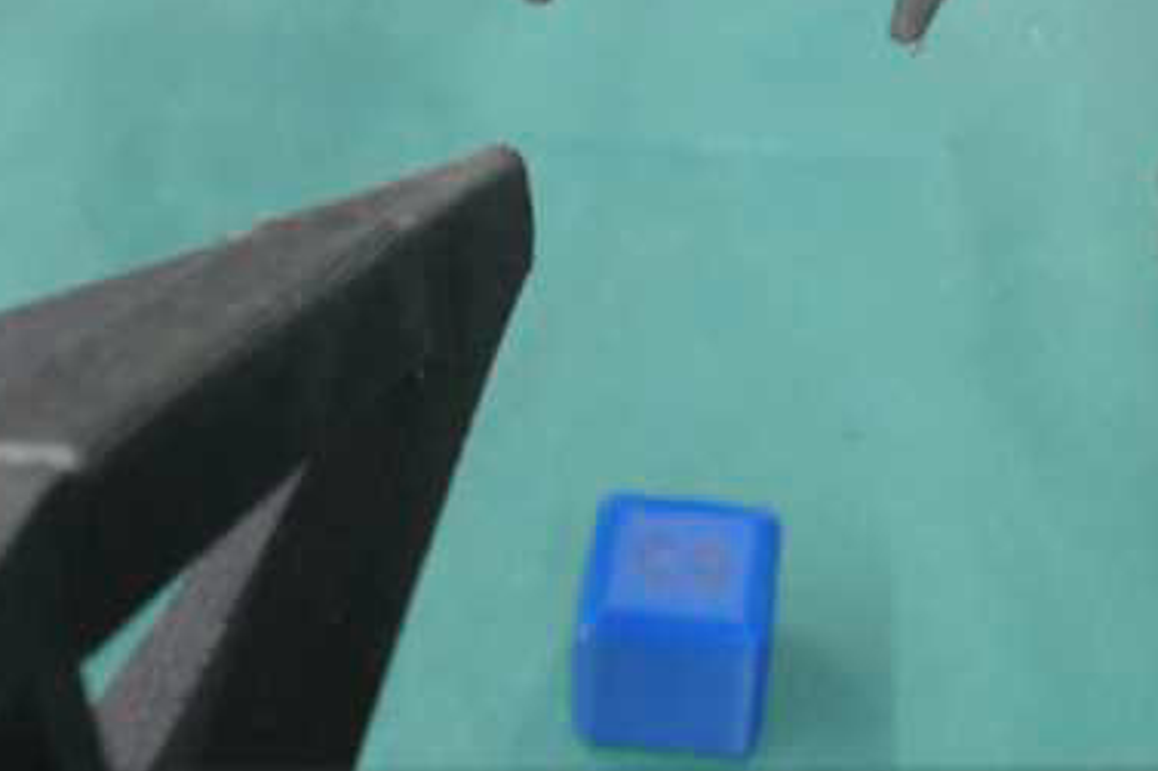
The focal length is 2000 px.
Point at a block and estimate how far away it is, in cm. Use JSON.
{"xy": [677, 625], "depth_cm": 37.4}
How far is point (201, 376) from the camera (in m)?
0.099
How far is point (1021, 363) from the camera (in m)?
0.487
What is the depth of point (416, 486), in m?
0.133
